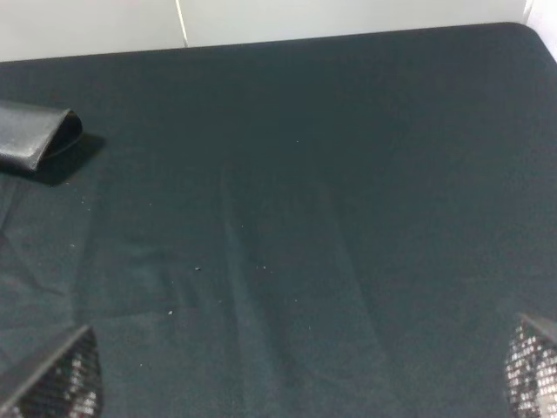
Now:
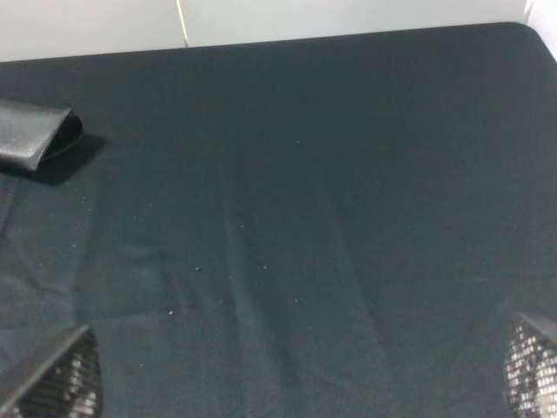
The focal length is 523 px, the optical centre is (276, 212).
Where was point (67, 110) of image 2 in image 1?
[67, 110]
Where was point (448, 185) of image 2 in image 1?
[448, 185]
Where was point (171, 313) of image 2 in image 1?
[170, 312]
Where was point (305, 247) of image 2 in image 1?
[305, 247]
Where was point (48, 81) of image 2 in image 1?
[47, 81]
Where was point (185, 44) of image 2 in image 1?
[185, 44]
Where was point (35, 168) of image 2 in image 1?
[34, 168]
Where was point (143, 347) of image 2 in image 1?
[142, 346]
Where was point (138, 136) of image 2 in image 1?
[138, 136]
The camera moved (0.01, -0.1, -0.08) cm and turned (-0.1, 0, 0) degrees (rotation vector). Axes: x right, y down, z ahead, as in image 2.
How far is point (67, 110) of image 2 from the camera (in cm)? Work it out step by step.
Match in image 1: (67, 110)
Lens distortion: small
Corrected for the turn = (67, 110) rotated by (0.1, 0, 0) degrees = (67, 109)
Shift in y = 109 - 110 = -1 px, too small to triangulate
Depth ~ 52.8 cm
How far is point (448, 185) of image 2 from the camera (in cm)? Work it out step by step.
Match in image 1: (448, 185)
Lens distortion: small
Corrected for the turn = (448, 185) rotated by (0.1, 0, 0) degrees = (448, 184)
Shift in y = 184 - 185 = -1 px, too small to triangulate
Depth ~ 49.3 cm
